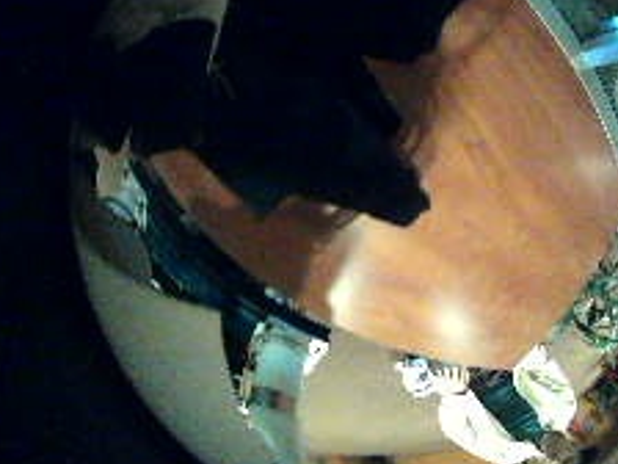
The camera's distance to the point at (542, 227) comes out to 19.7 centimeters.
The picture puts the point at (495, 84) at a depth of 14.3 centimeters.
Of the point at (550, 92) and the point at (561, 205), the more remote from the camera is the point at (561, 205).
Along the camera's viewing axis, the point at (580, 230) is 17.0 centimeters out.
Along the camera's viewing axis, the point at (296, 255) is 31.0 centimeters out.
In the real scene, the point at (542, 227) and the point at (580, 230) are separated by 14.1 centimeters, point to point.
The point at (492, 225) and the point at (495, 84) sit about 21.4 centimeters from each other.
